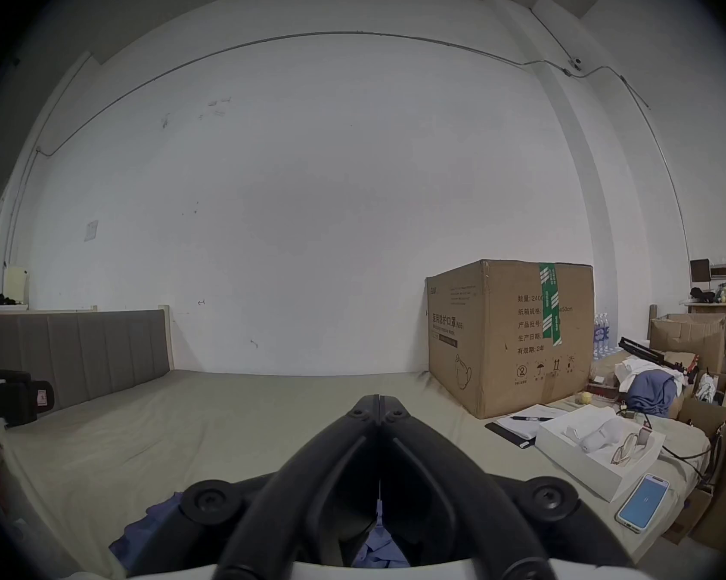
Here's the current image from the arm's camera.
Tell me how far into the scene pixel (443, 224) sits, measured from the camera. I need it in feet.
4.2 feet.

Say the depth of pixel (393, 354). I need it in feet.
4.1 feet.

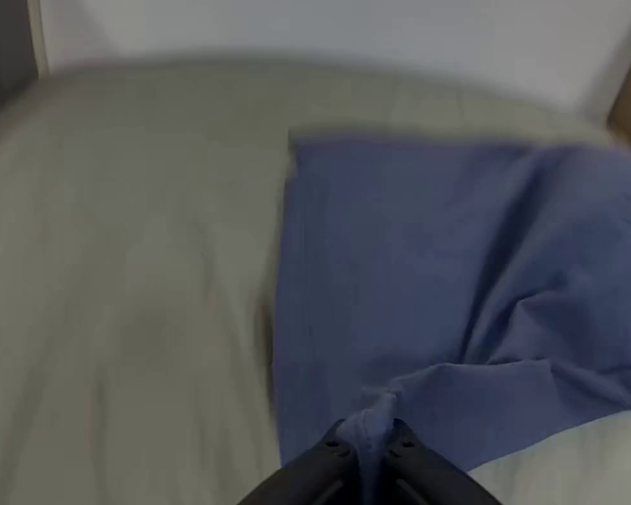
Tell me how far into the scene pixel (79, 123) sits, measured from the camera. I need it in feet.
1.4 feet.

Say the depth of pixel (520, 107). I need it in feet.
2.0 feet.

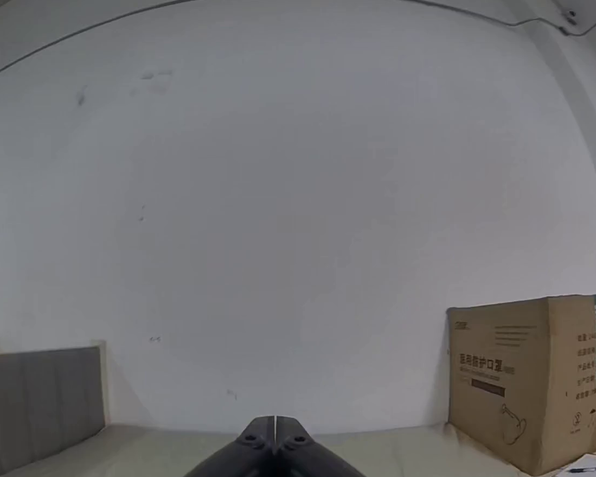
Tell me how far into the scene pixel (378, 164) sits, measured from the camera. I need it in feet.
4.6 feet.

Say the depth of pixel (201, 167). I need it in feet.
4.5 feet.

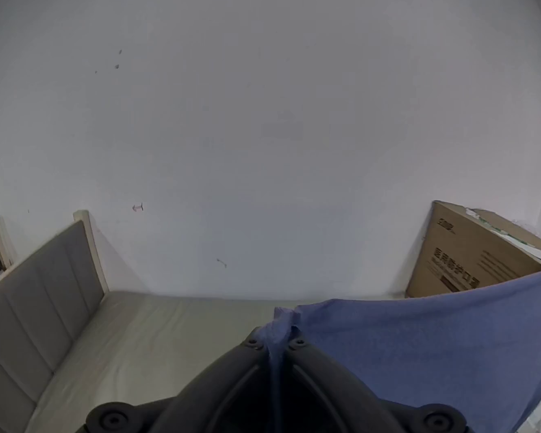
Tell me how far into the scene pixel (212, 125) sits, measured from the camera. I need it in feet.
2.4 feet.

Say the depth of pixel (334, 80). I need it in feet.
2.3 feet.

